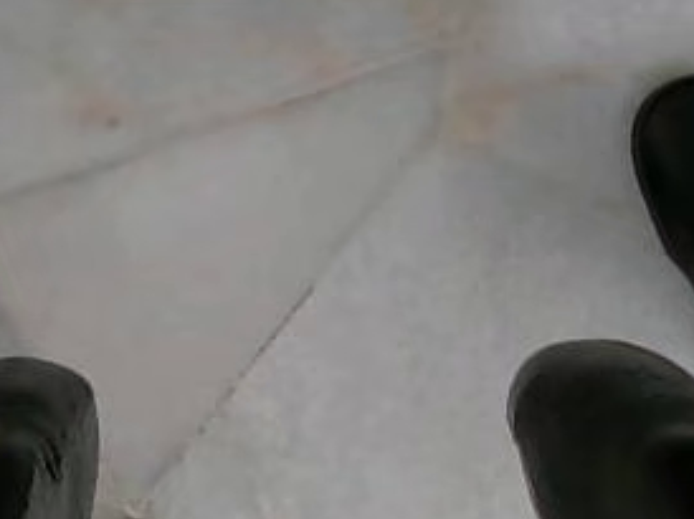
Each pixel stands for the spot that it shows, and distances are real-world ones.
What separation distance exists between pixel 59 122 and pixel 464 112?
0.25 m

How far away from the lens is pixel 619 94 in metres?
0.62

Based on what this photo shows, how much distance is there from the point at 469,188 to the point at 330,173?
3.34 inches

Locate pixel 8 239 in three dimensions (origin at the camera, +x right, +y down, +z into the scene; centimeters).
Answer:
(-22.7, -1.4, 67.9)

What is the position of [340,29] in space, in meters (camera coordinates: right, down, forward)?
(-0.005, -0.136, 0.628)

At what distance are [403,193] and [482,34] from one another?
10.3cm

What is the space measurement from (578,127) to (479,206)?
0.236 feet

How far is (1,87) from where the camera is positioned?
2.152 ft

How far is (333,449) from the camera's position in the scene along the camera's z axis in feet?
2.24

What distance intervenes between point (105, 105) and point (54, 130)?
0.04 metres

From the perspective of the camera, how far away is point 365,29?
626 mm

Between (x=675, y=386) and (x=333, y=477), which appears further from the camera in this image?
(x=333, y=477)

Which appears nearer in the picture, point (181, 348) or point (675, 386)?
point (675, 386)

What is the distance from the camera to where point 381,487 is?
0.68m

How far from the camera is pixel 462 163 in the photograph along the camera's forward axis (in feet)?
2.09

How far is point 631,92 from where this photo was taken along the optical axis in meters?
0.62

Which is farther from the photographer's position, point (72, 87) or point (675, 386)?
point (72, 87)

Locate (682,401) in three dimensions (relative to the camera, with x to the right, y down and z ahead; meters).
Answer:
(0.027, 0.012, 0.086)

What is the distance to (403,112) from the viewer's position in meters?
0.63

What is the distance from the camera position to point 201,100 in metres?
0.64

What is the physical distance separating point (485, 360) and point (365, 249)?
10.3 cm
